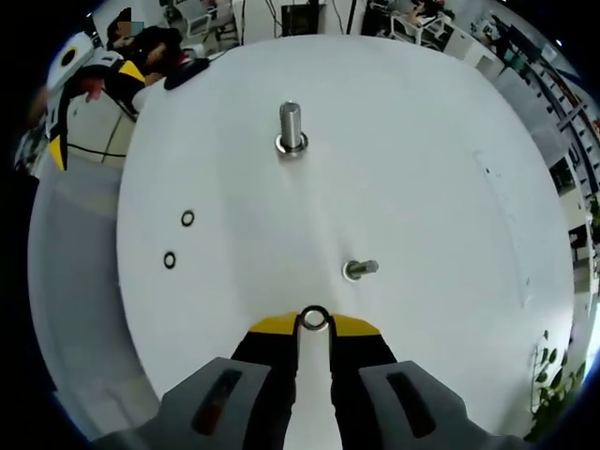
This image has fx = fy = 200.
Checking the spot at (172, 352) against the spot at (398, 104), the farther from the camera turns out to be the spot at (398, 104).
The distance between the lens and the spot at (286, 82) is 254mm.
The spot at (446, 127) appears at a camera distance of 243mm.
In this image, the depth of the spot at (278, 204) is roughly 199mm.
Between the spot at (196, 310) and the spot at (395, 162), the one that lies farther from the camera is the spot at (395, 162).
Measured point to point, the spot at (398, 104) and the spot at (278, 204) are 252mm apart.
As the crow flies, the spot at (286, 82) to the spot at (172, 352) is 405mm.
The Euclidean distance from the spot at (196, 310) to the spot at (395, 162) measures 279mm.
